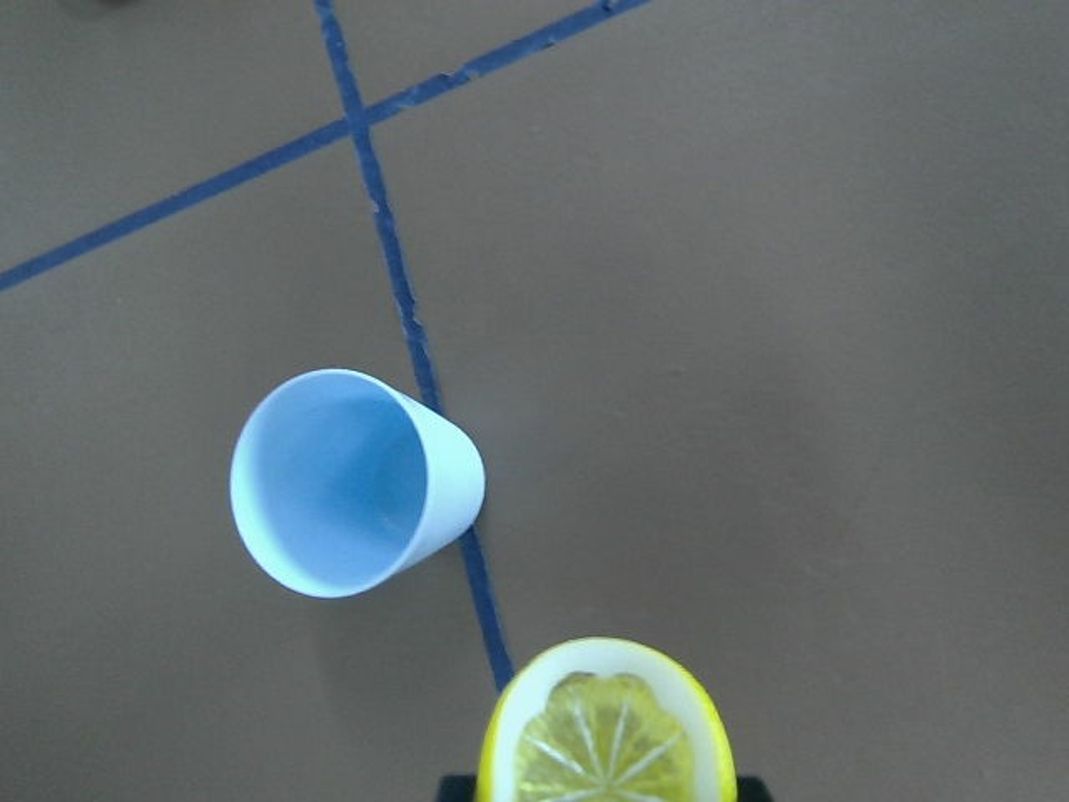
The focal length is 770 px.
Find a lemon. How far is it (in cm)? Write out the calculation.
Position in the image: (603, 722)
Edges: (491, 720), (719, 720)
Span in the image = 719 - 491 = 228 px
Actual span ≈ 4.1 cm
Distance from the camera = focal length · actual span / span in the image = 770 · 4.1 / 228 = 13.8 cm
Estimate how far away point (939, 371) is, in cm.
29.4
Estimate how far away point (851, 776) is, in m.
0.286
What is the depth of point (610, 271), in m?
0.331
